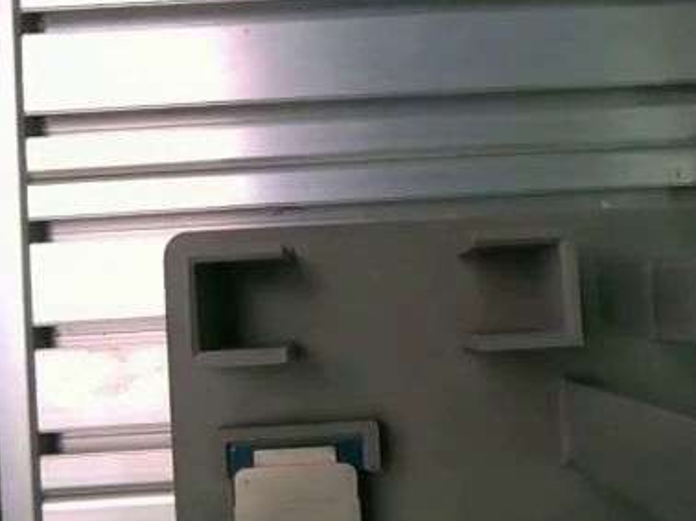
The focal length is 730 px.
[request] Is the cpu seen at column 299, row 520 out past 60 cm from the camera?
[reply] No.
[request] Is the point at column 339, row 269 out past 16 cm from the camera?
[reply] Yes.
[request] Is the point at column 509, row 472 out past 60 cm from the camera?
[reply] No.
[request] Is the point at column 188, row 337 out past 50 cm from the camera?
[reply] No.
